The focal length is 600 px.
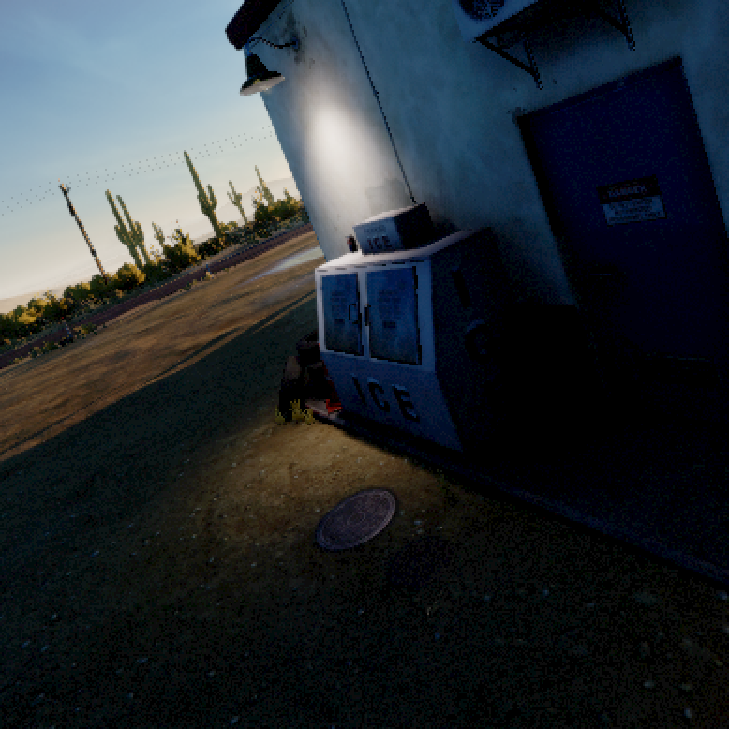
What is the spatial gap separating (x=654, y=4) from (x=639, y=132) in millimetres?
670

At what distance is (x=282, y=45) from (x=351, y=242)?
199 cm

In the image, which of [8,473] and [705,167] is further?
[8,473]

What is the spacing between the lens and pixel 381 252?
5.21 metres

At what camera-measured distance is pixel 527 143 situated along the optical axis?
3.85m

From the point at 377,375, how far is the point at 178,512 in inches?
99.9

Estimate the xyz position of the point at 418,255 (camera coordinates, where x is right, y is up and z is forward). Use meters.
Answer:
(0.40, 0.83, 4.40)

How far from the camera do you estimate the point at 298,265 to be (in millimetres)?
21215

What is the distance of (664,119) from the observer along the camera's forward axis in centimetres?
308

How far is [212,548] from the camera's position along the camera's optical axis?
206 inches

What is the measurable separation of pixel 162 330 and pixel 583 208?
17.3m

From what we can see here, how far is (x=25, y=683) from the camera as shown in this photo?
4611 millimetres

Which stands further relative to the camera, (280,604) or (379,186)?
(379,186)

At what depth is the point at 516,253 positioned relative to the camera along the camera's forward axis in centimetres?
442

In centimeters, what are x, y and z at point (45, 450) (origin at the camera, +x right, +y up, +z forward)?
(-565, -146, 1085)

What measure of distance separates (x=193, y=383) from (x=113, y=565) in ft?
18.6

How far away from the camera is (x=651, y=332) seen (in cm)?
386

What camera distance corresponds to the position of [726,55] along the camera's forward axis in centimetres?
263

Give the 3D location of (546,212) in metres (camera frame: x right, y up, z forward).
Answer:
(1.23, 1.04, 3.98)

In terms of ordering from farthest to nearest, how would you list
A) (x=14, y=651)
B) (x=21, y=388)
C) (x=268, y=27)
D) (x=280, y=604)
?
(x=21, y=388), (x=268, y=27), (x=14, y=651), (x=280, y=604)

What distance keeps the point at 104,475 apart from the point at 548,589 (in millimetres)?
6658

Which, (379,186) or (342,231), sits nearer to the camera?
(379,186)

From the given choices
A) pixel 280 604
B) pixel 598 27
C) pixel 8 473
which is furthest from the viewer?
pixel 8 473
